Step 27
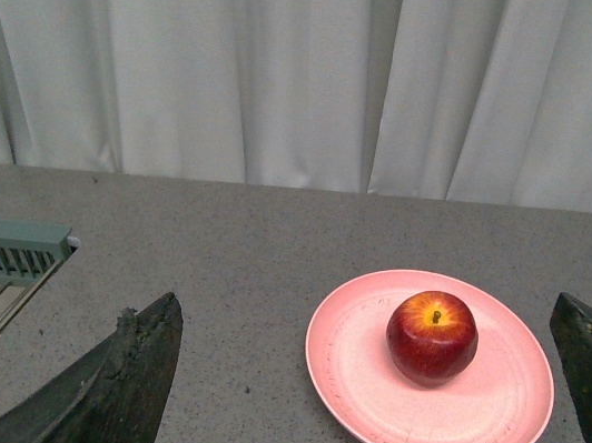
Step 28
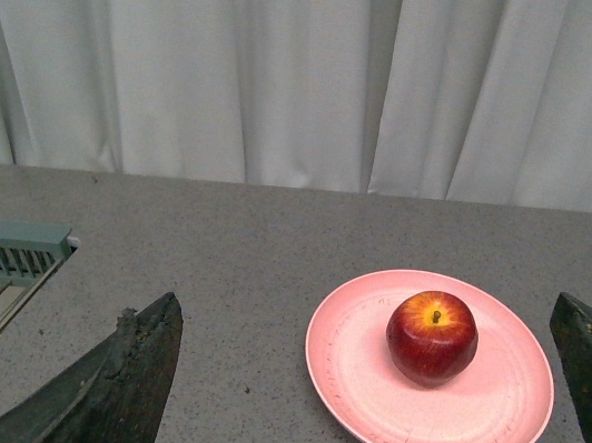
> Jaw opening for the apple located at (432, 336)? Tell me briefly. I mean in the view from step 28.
Maybe 81mm.
